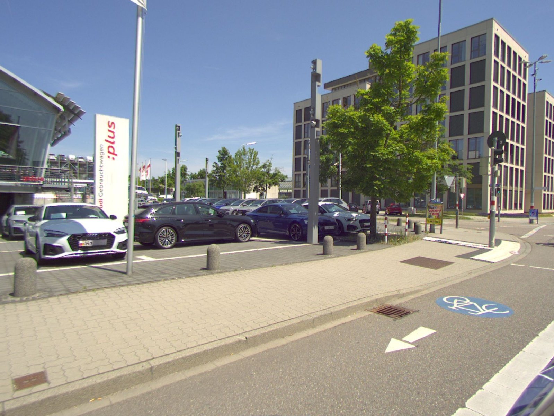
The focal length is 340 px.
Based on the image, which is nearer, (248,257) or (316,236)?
(248,257)

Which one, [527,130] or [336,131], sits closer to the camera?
[336,131]

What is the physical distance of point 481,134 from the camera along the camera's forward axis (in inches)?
1923

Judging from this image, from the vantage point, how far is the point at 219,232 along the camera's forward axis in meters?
11.7

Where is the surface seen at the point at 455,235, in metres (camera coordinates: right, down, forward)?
(7.14, 1.06, 13.82)

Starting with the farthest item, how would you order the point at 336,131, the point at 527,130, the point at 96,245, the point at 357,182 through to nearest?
the point at 527,130 → the point at 336,131 → the point at 357,182 → the point at 96,245

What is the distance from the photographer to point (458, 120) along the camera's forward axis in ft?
169

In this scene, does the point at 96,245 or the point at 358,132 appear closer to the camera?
the point at 96,245

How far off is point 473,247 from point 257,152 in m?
27.9

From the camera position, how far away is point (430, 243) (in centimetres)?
1123

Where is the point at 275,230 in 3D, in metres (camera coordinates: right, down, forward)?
(-0.08, 0.85, 13.70)

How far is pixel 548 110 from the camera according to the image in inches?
2622

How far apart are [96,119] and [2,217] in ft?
40.8

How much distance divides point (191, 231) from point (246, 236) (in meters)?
2.23

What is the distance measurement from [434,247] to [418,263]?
2927 mm

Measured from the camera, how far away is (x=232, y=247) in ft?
34.9

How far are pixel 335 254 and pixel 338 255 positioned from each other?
0.10 m

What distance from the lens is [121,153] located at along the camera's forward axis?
1258cm

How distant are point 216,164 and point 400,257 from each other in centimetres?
4431

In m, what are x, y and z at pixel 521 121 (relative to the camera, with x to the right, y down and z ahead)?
(39.64, -13.50, 56.07)

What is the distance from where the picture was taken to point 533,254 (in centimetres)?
974

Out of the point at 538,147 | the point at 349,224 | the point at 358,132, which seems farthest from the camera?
the point at 538,147

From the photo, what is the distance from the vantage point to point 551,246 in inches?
465
